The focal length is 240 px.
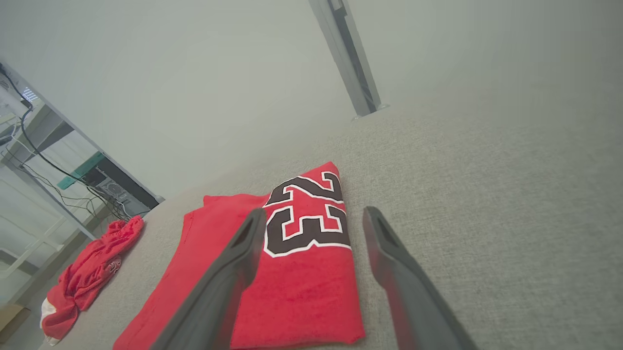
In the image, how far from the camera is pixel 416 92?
24.11 inches

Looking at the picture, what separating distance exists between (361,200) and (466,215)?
0.276ft

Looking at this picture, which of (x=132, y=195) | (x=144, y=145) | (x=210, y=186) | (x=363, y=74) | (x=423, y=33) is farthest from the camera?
(x=132, y=195)

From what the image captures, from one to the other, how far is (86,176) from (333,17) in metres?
1.674

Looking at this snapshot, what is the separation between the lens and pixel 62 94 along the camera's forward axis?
2.560 ft

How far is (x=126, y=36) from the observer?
0.620 meters

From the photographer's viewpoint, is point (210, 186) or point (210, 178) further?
point (210, 178)

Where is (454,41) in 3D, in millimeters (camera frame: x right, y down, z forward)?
(318, -340, 522)

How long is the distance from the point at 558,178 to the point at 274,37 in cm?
61.6

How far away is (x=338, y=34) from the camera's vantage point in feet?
1.824

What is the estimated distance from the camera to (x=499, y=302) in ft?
0.396

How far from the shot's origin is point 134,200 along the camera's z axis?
5.214 feet

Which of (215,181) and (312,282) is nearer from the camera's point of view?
(312,282)

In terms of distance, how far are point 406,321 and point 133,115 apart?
1011mm

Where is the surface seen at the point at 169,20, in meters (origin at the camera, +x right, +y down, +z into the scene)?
(-0.351, -0.433, 0.580)

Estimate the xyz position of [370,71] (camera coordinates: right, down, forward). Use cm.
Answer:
(14.9, -30.8, 60.0)

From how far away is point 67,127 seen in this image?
1.094 meters

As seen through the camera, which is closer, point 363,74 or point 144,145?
point 363,74

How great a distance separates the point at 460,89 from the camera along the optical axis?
28.8 centimetres

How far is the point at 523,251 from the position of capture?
13.0cm

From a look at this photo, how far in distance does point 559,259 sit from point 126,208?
6.434 feet

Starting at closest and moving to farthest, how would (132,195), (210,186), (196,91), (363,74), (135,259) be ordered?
(135,259) → (210,186) → (363,74) → (196,91) → (132,195)
